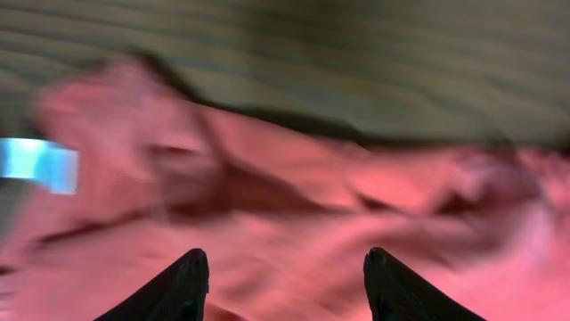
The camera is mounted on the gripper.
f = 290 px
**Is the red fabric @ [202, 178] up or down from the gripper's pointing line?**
Down.

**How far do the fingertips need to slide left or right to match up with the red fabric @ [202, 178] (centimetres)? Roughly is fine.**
Left: 6 centimetres.

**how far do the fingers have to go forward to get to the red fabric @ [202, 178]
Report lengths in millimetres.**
95 millimetres.

